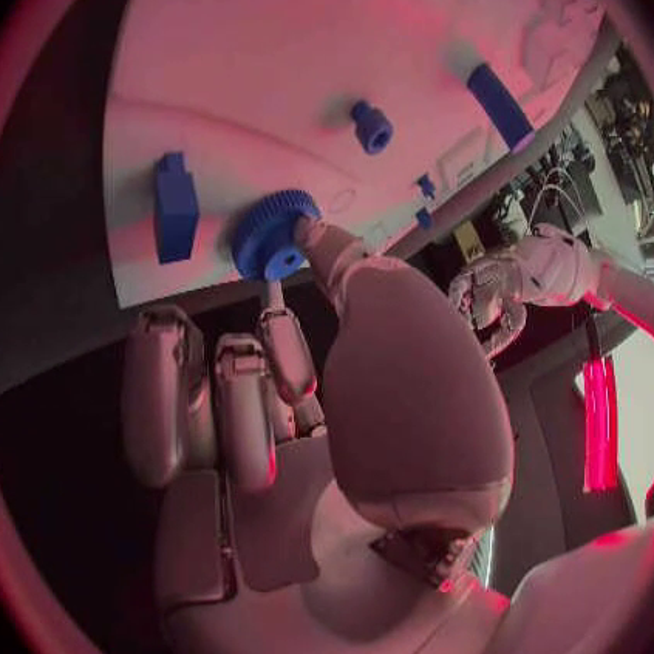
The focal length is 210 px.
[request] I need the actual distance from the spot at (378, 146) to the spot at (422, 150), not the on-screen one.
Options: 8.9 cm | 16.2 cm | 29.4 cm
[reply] 8.9 cm
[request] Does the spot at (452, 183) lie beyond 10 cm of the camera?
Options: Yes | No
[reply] Yes
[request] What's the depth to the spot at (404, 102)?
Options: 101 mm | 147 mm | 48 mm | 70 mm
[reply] 70 mm
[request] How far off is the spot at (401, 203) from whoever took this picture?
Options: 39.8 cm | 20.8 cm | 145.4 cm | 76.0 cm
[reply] 20.8 cm
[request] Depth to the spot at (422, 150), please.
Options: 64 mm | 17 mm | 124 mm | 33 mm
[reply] 124 mm
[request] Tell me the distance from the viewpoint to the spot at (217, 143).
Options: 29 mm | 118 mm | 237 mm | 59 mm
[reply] 59 mm
